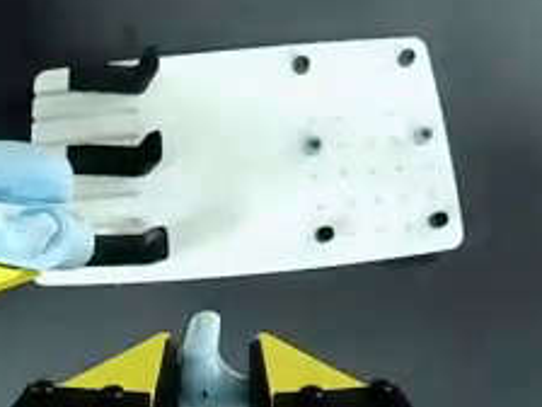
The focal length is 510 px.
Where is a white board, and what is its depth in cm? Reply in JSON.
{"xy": [320, 168], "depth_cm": 34.3}
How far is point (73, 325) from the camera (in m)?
0.326
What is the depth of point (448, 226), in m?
0.328
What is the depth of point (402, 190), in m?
0.336
